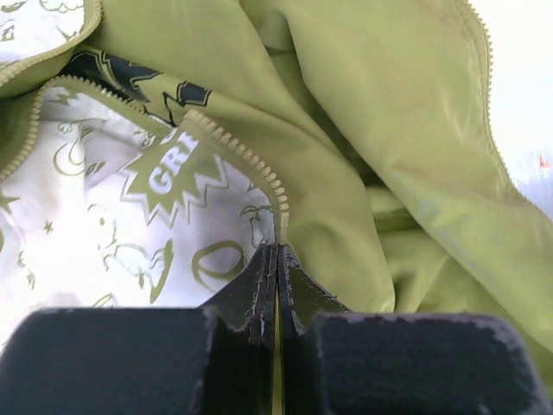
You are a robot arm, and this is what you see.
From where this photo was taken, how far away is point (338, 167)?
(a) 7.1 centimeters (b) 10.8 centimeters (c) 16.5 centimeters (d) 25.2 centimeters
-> (c)
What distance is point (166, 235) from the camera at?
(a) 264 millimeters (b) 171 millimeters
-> (b)
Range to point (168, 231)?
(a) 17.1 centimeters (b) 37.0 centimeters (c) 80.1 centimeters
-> (a)
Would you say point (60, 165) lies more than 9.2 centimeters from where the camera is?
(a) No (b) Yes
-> (b)
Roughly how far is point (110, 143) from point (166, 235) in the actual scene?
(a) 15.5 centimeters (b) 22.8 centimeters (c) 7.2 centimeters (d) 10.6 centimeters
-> (c)
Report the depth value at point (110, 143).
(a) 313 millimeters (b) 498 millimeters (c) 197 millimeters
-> (c)
